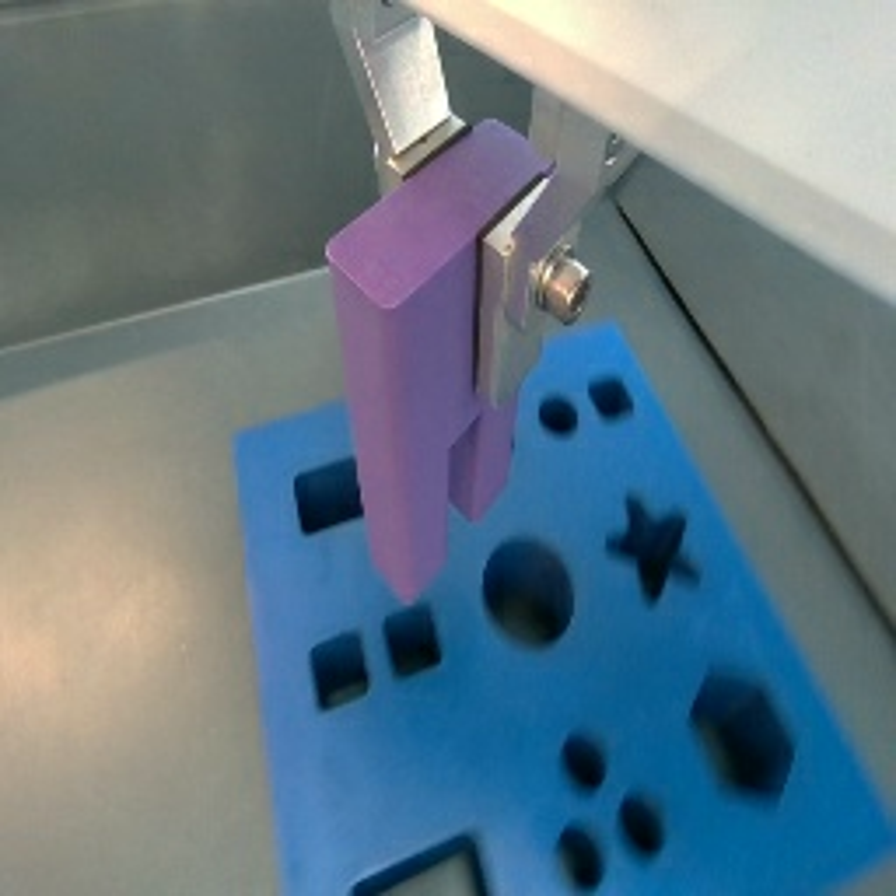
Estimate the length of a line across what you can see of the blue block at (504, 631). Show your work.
Real span ≈ 23.1 cm
Edge pixels: (260, 659), (771, 602)
Apparent span = √((771 - 260)² + (659 - 602)²) = 514 px
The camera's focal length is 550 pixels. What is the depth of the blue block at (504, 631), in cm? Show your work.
Distance = focal length × real span / apparent span = 550 × 23.1 / 514 = 24.7 cm
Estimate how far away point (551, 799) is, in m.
0.211
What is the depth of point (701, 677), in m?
0.234
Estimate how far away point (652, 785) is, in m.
0.214
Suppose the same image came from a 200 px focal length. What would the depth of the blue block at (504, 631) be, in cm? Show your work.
Distance = focal length × real span / apparent span = 200 × 23.1 / 514 = 9.0 cm
